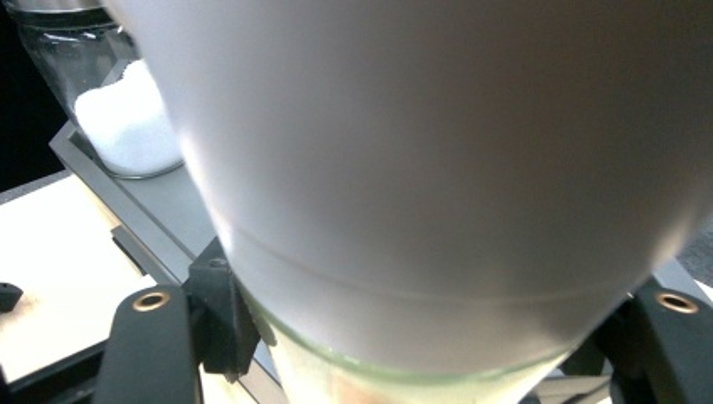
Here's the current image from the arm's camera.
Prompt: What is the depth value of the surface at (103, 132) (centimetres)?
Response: 21.1 cm

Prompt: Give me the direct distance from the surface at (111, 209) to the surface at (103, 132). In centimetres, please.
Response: 4.8 cm

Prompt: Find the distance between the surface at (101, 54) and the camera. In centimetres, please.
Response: 19.9 cm

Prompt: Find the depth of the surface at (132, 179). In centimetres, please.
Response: 22.5 cm

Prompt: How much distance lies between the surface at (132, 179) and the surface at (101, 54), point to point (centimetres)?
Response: 7.2 cm

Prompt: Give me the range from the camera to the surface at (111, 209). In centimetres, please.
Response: 19.9 cm

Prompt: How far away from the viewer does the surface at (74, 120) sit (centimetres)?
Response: 21.4 cm

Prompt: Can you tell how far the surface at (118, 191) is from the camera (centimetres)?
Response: 20.8 cm

